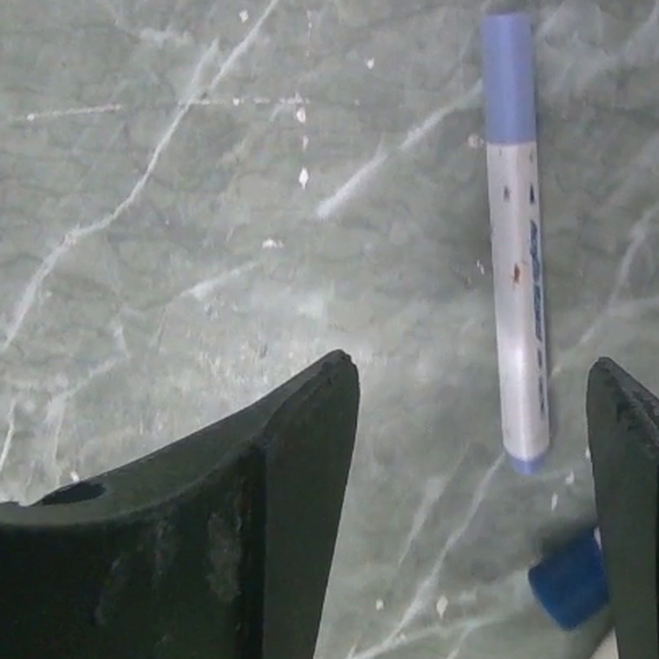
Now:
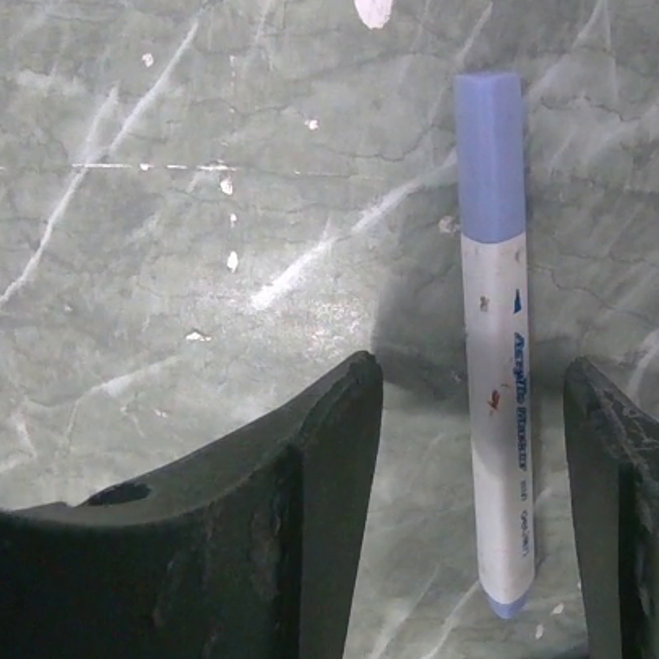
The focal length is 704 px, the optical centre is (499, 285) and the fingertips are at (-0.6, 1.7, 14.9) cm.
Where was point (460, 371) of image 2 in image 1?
[485, 261]
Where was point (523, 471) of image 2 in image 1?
[539, 342]
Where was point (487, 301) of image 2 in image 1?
[509, 192]
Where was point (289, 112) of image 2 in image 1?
[352, 54]
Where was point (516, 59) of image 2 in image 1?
[526, 7]
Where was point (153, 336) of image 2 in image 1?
[235, 244]
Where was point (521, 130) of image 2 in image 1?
[531, 60]
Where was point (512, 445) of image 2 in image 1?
[530, 316]
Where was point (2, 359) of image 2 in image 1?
[107, 270]
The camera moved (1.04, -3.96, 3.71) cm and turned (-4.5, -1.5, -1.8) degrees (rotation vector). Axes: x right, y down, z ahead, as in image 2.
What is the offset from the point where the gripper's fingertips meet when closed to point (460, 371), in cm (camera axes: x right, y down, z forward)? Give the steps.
Match in image 1: (485, 261)
Lens distortion: small
With the camera's turn undone = (485, 261) rotated by (4.5, 1.5, 1.8) degrees = (505, 205)
Shift in y = 205 - 371 = -166 px
Pixels from centre = 205 - 285 = -80 px
Depth = (focal length * move down - pixels from centre * move ahead) / shift = (704 * (-3.96) - (-80) * 3.71) / (-166) = (-2787.84 - (-296.8)) / (-166) = -2491.04 / (-166) = 15.0 cm
Right of the camera = (x - centre x) * depth / focal length = (460 - 499) * 15.0 / 704 = -0.8 cm
Down from the camera = (y - centre y) * depth / focal length = (371 - 285) * 15.0 / 704 = 1.8 cm
From the fingertips = (right, down, depth) - fingertips = (-0.8, 1.8, 15.0) - (-0.6, 1.7, 14.9) = (-0.2, 0.1, 0.1) cm
Would closing now pinch that exact spot? yes
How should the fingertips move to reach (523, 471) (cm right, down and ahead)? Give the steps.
Match in image 1: (539, 342)
Lens distortion: small
With the camera's turn undone = (539, 342) rotated by (4.5, 1.5, 1.8) degrees = (556, 288)
Shift in y = 288 - 471 = -183 px
Pixels from centre = 288 - 285 = 3 px
Depth = (focal length * move down - pixels from centre * move ahead) / shift = (704 * (-3.96) - 3 * 3.71) / (-183) = (-2787.84 - 11.13) / (-183) = -2798.97 / (-183) = 15.3 cm
Right of the camera = (x - centre x) * depth / focal length = (523 - 499) * 15.3 / 704 = 0.5 cm
Down from the camera = (y - centre y) * depth / focal length = (471 - 285) * 15.3 / 704 = 4.0 cm
From the fingertips = (right, down, depth) - fingertips = (0.5, 4.0, 15.3) - (-0.6, 1.7, 14.9) = (1.1, 2.3, 0.4) cm
Would closing now pinch that exact spot? maybe
